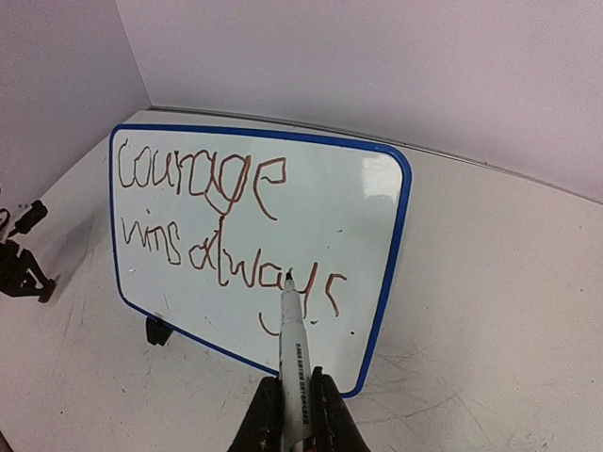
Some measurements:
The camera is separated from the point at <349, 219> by 0.219 metres.
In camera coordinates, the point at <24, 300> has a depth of 0.397 metres.
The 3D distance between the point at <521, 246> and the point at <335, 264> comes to 0.312 metres.
